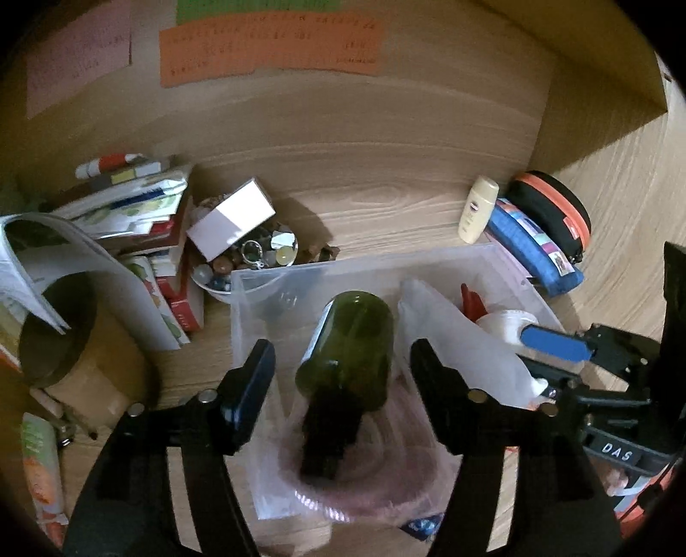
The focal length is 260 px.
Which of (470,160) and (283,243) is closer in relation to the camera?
(283,243)

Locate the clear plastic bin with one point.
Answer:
(365, 262)

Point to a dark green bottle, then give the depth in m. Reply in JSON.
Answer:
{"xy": [347, 339], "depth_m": 0.109}

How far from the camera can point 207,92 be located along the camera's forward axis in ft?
0.55

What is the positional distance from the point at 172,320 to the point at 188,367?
4.6cm

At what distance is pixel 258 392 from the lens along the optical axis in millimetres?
89

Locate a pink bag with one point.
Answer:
(343, 484)

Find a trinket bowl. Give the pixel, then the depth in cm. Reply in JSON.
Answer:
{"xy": [253, 253], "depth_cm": 21.7}

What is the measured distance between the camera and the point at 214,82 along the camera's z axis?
6.38 inches

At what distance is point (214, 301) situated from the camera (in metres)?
0.25

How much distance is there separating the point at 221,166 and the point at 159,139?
0.07 m

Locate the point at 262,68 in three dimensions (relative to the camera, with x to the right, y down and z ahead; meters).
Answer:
(-0.071, -0.184, 0.170)

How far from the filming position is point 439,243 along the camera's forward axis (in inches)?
14.17

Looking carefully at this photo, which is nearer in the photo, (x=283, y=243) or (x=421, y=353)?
(x=421, y=353)

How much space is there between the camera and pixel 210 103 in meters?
0.17

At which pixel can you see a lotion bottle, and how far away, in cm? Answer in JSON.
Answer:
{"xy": [478, 210], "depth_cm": 32.4}

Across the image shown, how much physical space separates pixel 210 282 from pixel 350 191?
0.18 m

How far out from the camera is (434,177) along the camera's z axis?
0.32m

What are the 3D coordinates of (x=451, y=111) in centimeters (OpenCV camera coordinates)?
(13.1, -20.2, 25.4)

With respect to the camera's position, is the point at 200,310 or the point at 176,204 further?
the point at 200,310

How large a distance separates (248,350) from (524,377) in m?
0.16

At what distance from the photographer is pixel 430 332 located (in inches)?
5.46
